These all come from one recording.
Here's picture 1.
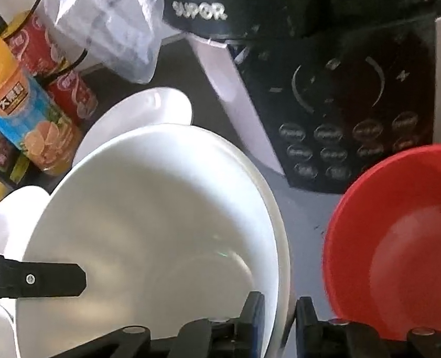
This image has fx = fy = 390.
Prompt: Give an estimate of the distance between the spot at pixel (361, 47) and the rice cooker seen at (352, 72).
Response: ~1.8 cm.

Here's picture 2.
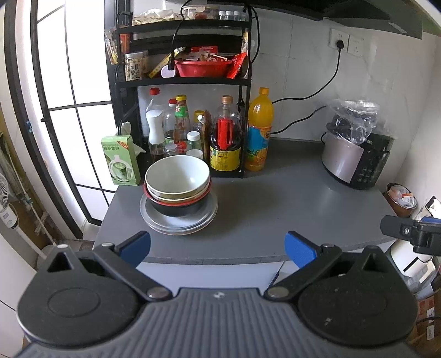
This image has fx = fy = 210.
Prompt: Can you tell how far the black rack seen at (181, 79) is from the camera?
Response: ~52.7 cm.

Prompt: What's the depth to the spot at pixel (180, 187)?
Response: ~52.8 cm.

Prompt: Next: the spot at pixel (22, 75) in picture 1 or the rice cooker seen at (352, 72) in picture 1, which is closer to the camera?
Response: The rice cooker seen at (352, 72) in picture 1.

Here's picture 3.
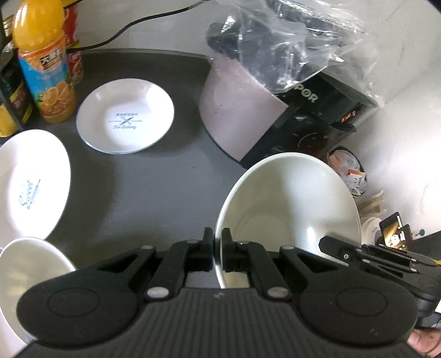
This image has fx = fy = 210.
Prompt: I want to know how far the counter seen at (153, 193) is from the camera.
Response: ~31.7 cm.

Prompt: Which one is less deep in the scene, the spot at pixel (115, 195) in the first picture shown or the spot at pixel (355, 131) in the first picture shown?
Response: The spot at pixel (115, 195) in the first picture shown.

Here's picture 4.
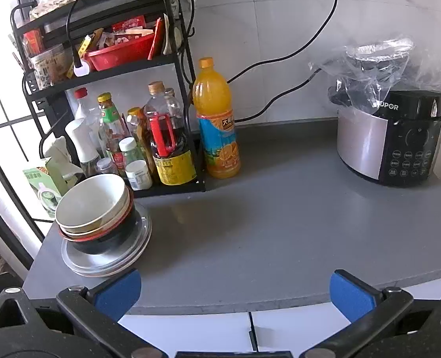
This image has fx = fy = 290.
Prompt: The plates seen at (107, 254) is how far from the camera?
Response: ~51.5 cm.

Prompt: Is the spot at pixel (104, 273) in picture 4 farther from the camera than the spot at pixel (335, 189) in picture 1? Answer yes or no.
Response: Yes.

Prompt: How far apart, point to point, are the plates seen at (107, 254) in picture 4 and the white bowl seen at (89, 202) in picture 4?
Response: ~12.3 cm.

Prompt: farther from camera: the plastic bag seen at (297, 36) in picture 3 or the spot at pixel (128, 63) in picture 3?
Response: The spot at pixel (128, 63) in picture 3.

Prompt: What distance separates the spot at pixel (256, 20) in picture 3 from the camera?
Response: ~17.0 cm.

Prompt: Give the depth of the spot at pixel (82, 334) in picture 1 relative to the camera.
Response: ~18.1 cm.

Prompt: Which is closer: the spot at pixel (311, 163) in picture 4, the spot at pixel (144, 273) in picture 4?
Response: The spot at pixel (144, 273) in picture 4.

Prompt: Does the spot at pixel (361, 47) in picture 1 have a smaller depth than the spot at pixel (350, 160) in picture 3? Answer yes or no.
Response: Yes.

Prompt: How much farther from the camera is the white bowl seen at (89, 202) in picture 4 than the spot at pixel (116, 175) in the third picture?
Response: 25.9 cm.

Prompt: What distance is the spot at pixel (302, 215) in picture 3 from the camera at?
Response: ~19.9 cm.

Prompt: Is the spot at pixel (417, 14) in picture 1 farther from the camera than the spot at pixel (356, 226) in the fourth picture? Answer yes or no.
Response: No.

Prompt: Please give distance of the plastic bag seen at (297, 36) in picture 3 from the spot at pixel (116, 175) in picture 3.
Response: ~31.9 cm.

